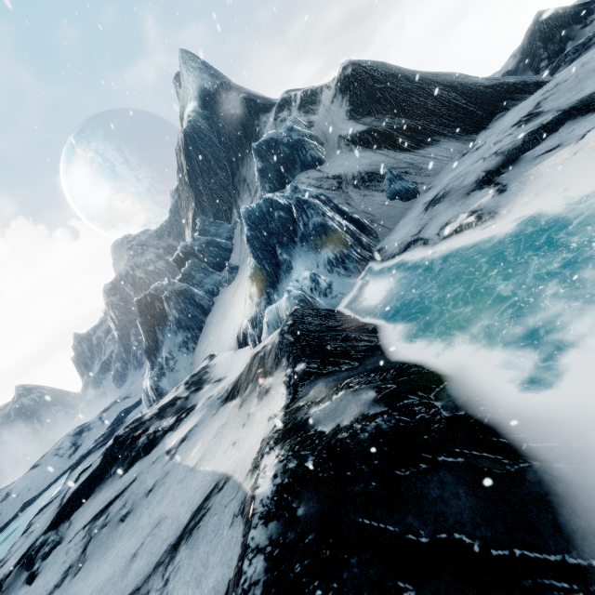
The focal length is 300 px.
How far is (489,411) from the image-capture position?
11.1 feet

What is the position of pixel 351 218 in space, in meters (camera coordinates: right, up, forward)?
(2.80, 4.09, 15.30)

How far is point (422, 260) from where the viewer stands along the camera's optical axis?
906 centimetres

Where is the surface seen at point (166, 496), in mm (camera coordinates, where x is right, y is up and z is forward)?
(-3039, -4640, 6922)

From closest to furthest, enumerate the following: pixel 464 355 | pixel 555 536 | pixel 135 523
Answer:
pixel 555 536 < pixel 464 355 < pixel 135 523

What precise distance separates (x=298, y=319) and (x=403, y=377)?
13.3ft

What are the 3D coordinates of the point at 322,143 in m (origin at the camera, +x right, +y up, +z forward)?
(1.87, 11.67, 22.56)

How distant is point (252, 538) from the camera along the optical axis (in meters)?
2.99

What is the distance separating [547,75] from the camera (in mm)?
21047

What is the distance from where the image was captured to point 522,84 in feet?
61.4

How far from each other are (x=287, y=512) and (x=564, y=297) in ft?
15.6

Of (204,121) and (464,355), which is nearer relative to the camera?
(464,355)

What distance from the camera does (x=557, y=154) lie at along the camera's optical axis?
25.9 ft

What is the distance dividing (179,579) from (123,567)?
3.47 metres

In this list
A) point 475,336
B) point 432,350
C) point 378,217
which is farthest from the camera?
point 378,217

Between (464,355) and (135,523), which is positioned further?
(135,523)

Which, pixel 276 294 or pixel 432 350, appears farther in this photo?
pixel 276 294

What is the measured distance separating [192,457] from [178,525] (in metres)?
2.38

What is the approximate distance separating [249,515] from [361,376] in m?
2.76

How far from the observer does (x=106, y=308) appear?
2682 inches

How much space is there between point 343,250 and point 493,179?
5934 mm

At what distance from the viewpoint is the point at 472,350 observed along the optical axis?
4.57 m

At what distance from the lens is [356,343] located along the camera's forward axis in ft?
21.3
